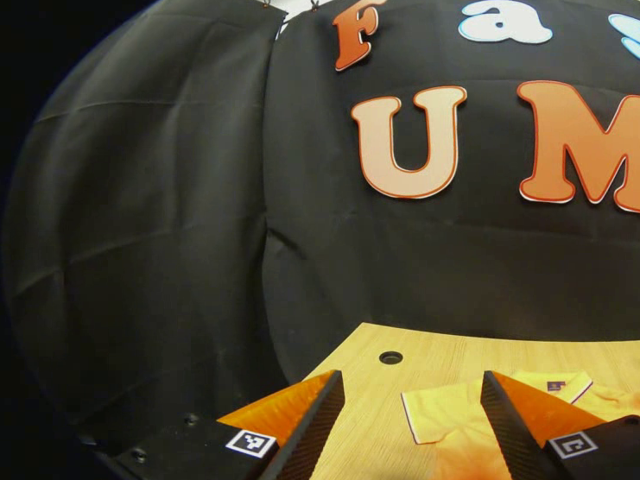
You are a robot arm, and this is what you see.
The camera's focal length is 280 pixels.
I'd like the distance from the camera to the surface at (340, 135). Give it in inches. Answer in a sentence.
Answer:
The distance from the camera to the surface at (340, 135) is 30.0 in.
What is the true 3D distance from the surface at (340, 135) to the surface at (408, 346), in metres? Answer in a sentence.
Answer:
Measured point to point, the surface at (340, 135) and the surface at (408, 346) are 0.688 m apart.
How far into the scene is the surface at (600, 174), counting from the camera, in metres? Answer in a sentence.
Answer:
Along the camera's viewing axis, the surface at (600, 174) is 0.333 m out.
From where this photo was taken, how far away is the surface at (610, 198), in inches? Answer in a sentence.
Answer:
The depth of the surface at (610, 198) is 13.0 in.
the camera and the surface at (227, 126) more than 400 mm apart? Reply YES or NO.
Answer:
YES
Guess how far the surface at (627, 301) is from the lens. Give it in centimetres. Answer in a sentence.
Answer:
The camera is separated from the surface at (627, 301) by 32.0 cm.
